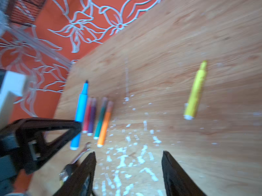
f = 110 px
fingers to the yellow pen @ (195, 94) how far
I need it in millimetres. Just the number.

182

